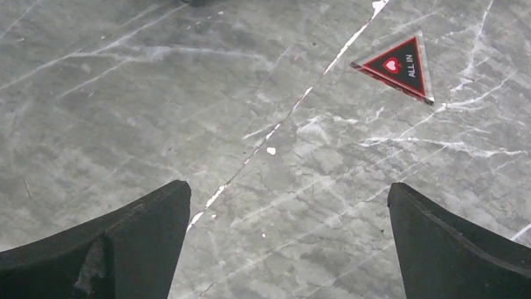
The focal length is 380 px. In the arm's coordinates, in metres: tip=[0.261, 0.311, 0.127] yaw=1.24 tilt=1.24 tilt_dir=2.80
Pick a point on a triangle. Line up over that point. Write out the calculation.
Triangle: pixel (396, 66)
Where the gripper would land: (286, 233)
Error right in the image ≈ 0.086 m
Error up in the image ≈ 0.133 m
Image right, in the arm's axes = (cos(yaw), sin(yaw)) = (cos(1.24), sin(1.24)) = (0.325, 0.946)
Image up, in the arm's axes = (-sin(yaw), cos(yaw)) = (-0.946, 0.325)
Move = error right · image right + error up · image up = 0.086 · (0.325, 0.946) + 0.133 · (-0.946, 0.325) = (-0.098, 0.125) m
New position = tip + move = (0.261, 0.311) + (-0.098, 0.125) = (0.163, 0.436) m
Distance to move = √((-0.098)² + 0.125²) = 0.159 m
Lined up already (within 0.02 m)? 0.159 ≥ 0.02, so no
